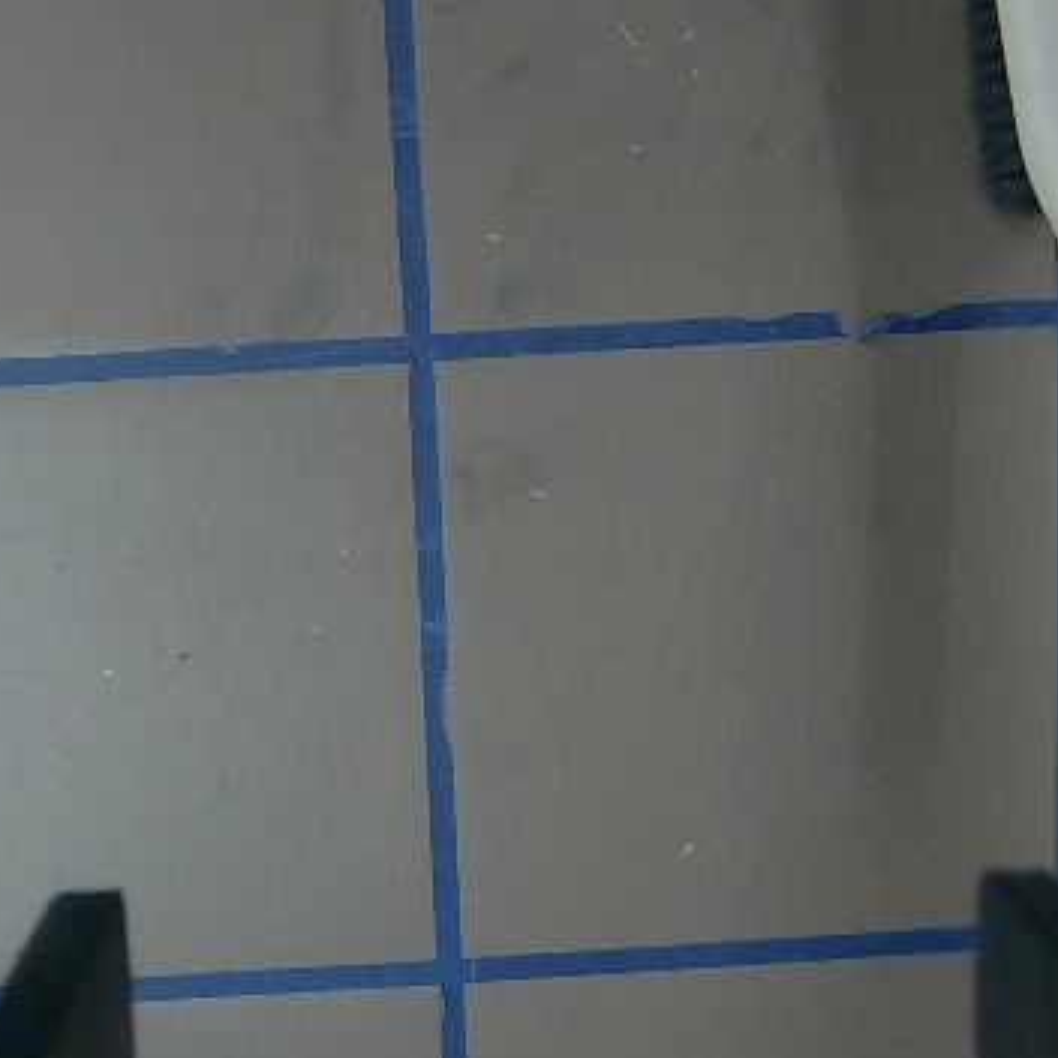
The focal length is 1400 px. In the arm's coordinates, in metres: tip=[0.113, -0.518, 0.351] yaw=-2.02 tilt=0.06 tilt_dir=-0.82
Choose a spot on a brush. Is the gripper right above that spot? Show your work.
Brush: pixel (1056, 112)
Spot straight below the gripper: (459, 521)
Error right in the picture ≈ 0.192 m
Error up in the picture ≈ 0.135 m
Picture right, in the arm's axes = (cos(yaw), sin(yaw)) = (cos(-2.02), sin(-2.02)) = (-0.434, -0.901)
Picture up, in the arm's axes = (-sin(yaw), cos(yaw)) = (0.901, -0.434)
Move = error right · picture right + error up · picture up = 0.192 · (-0.434, -0.901) + 0.135 · (0.901, -0.434) = (0.038, -0.232) m
New position = tip + move = (0.113, -0.518) + (0.038, -0.232) = (0.151, -0.750) m
Length of the move = √(0.038² + (-0.232)²) = 0.235 m
Lined up (within 0.02 m)? 0.235 ≥ 0.02, so no
